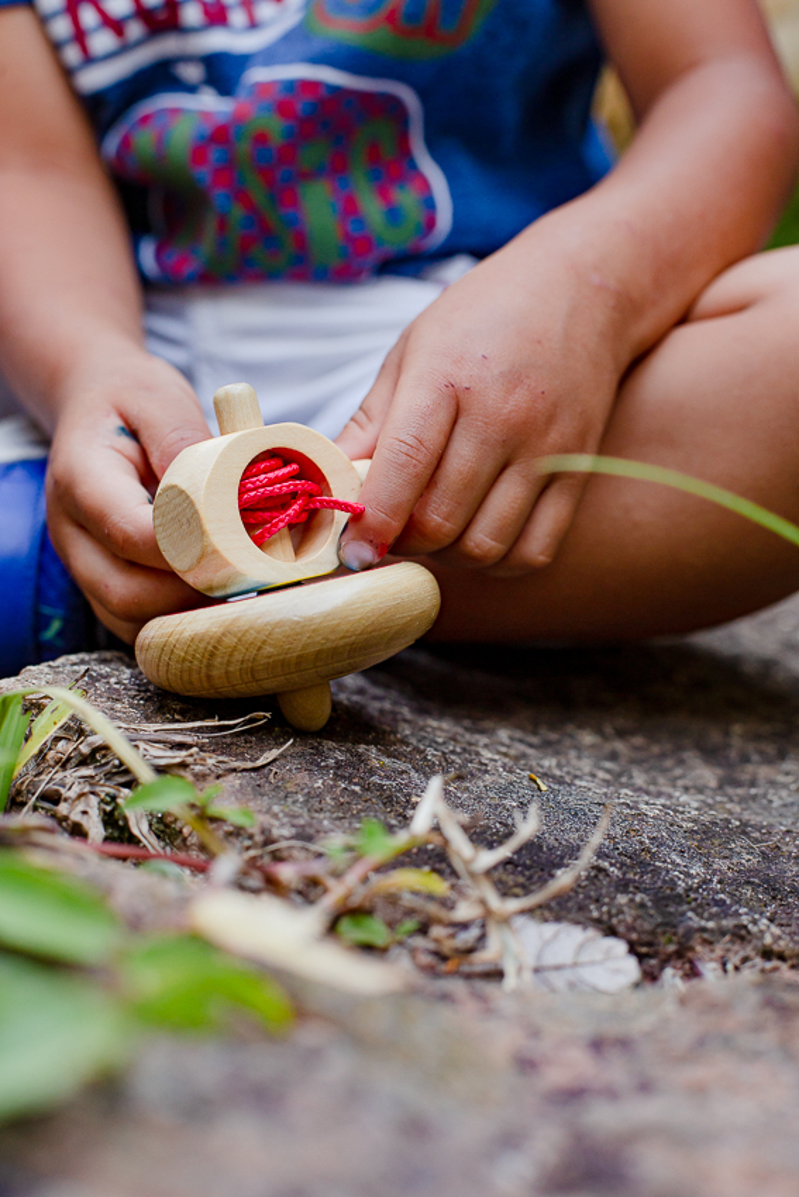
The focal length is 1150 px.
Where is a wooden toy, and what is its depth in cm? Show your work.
Pixel: (282, 558)
Endpoints: (220, 389), (316, 730)
Span in the image = √((316 − 220)² + (730 − 389)²) = 354 px
Real span ≈ 9.2 cm
Distance from the camera = focal length × real span / span in the image = 1150 × 9.2 / 354 = 29.9 cm
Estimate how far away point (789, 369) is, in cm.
36.9
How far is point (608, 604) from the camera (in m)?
0.427
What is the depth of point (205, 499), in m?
0.292
